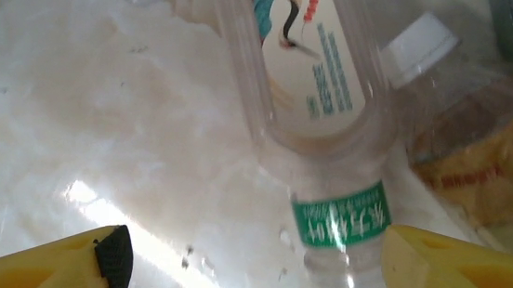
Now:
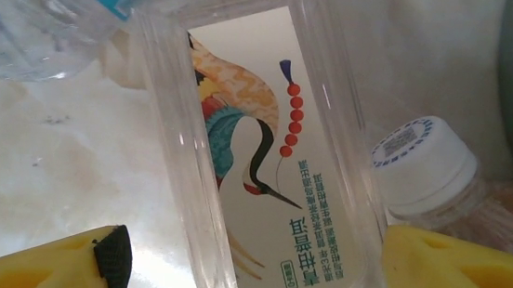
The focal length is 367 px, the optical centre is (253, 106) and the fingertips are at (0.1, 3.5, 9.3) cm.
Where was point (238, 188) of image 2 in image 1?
[275, 44]
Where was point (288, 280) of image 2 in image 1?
[312, 110]
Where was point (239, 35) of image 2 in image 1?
out of view
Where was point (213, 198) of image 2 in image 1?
[257, 51]
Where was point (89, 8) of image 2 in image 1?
out of view
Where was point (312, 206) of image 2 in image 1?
[328, 56]
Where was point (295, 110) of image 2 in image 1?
out of view
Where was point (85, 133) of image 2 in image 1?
[159, 58]
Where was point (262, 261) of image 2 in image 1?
[292, 96]
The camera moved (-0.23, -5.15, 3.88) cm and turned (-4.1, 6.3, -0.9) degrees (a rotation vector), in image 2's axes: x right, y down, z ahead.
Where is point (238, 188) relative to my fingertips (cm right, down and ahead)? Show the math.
Same point in image 1: (275, 44)
Lens distortion: small
With the camera's turn undone = (275, 44) rotated by (4.1, -6.3, 0.9) degrees = (236, 17)
Disparity in y = 17 − 188 = -171 px
Pixels from centre = 17 − 106 = -89 px
Depth = (focal length × move down − pixels from centre × move ahead) / disparity = (367 × (-5.15) − (-89) × 3.88) / (-171) = (-1890.05 − (-345.32)) / (-171) = -1544.73 / (-171) = 9.0 cm
Right of the camera = (x − centre x) × depth / focal length = (238 − 253) × 9.0 / 367 = -0.4 cm
Down from the camera = (y − centre y) × depth / focal length = (188 − 106) × 9.0 / 367 = 2.0 cm
From the fingertips = (right, down, depth) − fingertips = (-0.4, 2.0, 9.0) − (0.1, 3.5, 9.3) = (-0.5, -1.5, -0.3) cm
Would the fingertips close on that exact spot? maybe
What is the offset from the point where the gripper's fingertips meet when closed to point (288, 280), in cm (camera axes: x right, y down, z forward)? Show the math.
Same point in image 1: (312, 110)
Lens distortion: small
With the camera's turn undone = (312, 110) rotated by (4.1, -6.3, 0.9) degrees = (271, 84)
Disparity in y = 84 − 280 = -196 px
Pixels from centre = 84 − 106 = -22 px
Depth = (focal length × move down − pixels from centre × move ahead) / disparity = (367 × (-5.15) − (-22) × 3.88) / (-196) = (-1890.05 − (-85.36)) / (-196) = -1804.69 / (-196) = 9.2 cm
Right of the camera = (x − centre x) × depth / focal length = (288 − 253) × 9.2 / 367 = 0.9 cm
Down from the camera = (y − centre y) × depth / focal length = (280 − 106) × 9.2 / 367 = 4.4 cm
From the fingertips = (right, down, depth) − fingertips = (0.9, 4.4, 9.2) − (0.1, 3.5, 9.3) = (0.8, 0.9, -0.1) cm
Would the fingertips close on that exact spot? yes
